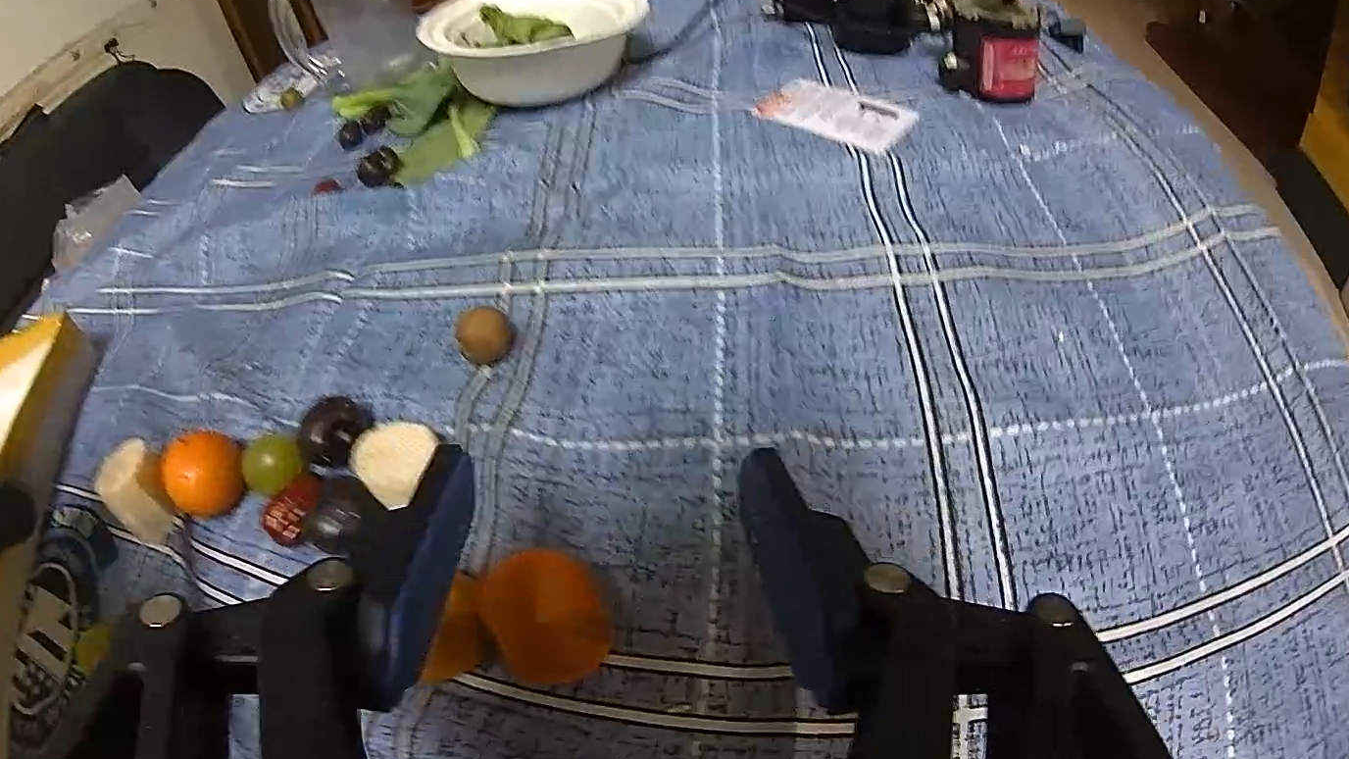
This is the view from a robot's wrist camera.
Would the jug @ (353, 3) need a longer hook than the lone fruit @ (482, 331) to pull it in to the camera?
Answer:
yes
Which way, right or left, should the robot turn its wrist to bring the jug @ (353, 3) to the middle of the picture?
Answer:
left
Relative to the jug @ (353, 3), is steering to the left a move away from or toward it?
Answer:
toward
